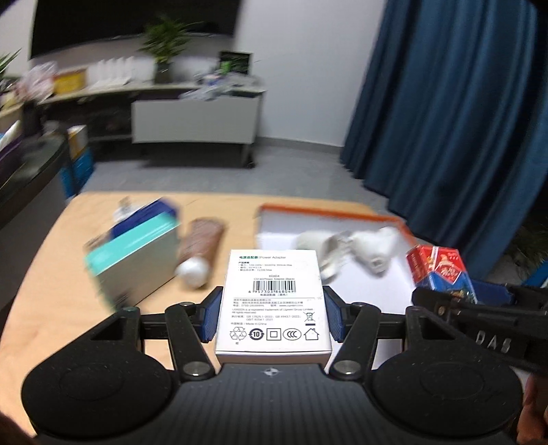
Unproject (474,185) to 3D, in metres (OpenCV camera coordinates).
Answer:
(0.925, -0.230, 0.884)

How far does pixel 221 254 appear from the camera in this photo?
32.8cm

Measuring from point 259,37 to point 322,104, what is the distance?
2.163ft

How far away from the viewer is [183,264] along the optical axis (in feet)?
0.849

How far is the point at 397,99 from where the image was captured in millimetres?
1197

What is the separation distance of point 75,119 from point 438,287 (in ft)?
5.240

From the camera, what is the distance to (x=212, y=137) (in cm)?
117.8

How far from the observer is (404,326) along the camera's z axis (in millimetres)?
86

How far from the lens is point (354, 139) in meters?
1.638

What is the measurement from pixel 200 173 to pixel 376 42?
1.438 metres

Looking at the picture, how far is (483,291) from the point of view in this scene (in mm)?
156

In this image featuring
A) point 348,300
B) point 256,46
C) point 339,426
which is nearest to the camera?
point 339,426

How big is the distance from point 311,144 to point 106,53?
1619 millimetres

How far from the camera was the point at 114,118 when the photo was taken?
1.097 meters

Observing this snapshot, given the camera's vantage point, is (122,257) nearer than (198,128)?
Yes

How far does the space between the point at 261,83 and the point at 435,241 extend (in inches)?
56.57

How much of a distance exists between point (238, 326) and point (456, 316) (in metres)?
0.119

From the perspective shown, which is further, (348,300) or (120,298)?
(348,300)

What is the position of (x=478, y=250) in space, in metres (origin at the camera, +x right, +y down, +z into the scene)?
(0.876, 0.066, 0.825)

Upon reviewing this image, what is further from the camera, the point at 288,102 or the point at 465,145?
the point at 288,102

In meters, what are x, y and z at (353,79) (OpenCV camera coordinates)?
(0.573, -1.107, 1.500)

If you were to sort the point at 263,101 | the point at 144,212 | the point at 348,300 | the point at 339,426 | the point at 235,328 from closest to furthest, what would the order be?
the point at 339,426 < the point at 235,328 < the point at 144,212 < the point at 348,300 < the point at 263,101

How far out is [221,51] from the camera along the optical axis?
1.199 metres
